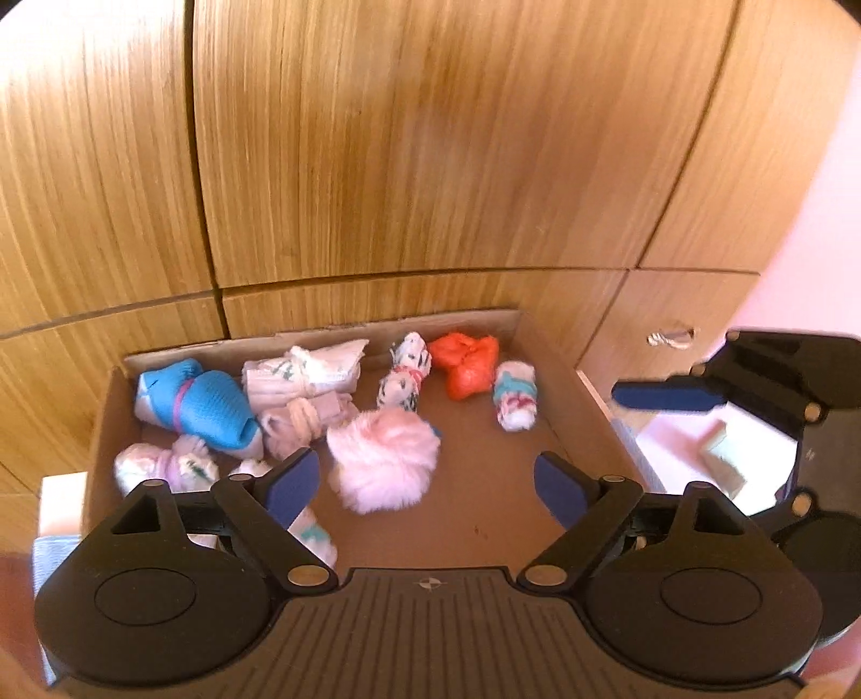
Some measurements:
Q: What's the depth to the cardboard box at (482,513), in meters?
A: I'd estimate 0.239 meters.
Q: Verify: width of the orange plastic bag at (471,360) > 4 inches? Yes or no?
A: No.
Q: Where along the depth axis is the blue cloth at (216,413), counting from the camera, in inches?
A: Its depth is about 8.3 inches.
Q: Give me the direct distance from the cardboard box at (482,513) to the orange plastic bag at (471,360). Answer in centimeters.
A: approx 10.5 centimeters
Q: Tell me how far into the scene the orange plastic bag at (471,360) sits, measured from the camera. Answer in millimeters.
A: Somewhere near 281 millimeters.
